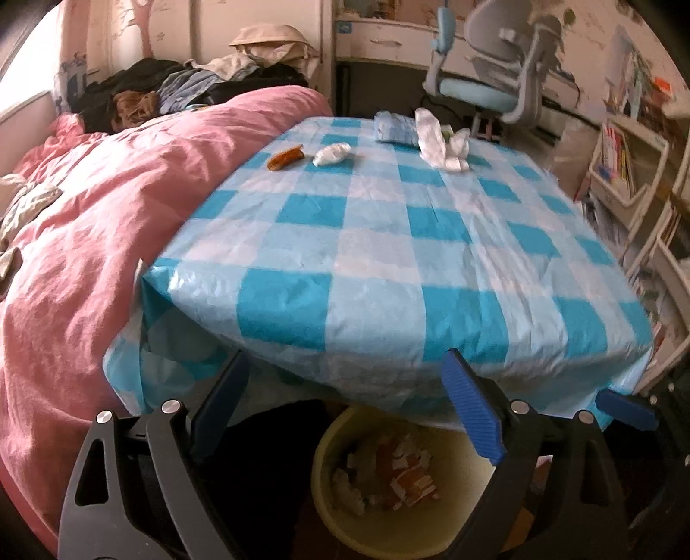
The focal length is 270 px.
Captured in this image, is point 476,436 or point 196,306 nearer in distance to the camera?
point 476,436

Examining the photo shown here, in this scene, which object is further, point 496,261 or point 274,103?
point 274,103

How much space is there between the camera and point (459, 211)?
9.71 inches

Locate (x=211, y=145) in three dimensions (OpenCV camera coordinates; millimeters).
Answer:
(-176, -181, 291)

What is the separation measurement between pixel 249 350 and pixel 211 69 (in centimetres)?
98.7

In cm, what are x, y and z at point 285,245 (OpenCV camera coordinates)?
(-4.2, -2.5, 19.1)

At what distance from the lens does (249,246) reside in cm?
18.8

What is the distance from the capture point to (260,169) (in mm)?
290

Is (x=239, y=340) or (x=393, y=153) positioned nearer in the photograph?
(x=239, y=340)

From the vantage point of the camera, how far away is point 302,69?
0.783 meters

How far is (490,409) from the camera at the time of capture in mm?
68

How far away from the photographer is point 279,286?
0.162 metres

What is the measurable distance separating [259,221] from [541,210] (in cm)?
34.0

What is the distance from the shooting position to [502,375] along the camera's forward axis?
0.146m

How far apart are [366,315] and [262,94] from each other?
0.638m

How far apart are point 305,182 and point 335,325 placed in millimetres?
179

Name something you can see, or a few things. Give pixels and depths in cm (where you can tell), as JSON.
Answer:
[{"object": "blue office chair", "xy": [487, 82], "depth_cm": 58.8}, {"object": "checked blue tablecloth", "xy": [388, 241], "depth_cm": 20.1}, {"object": "orange wrapper", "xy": [286, 157], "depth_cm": 29.6}, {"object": "yellow bin", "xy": [328, 508], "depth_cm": 19.6}, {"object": "pink duvet", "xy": [86, 241]}, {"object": "small white wad", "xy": [331, 154], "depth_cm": 30.3}]

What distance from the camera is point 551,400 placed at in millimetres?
180
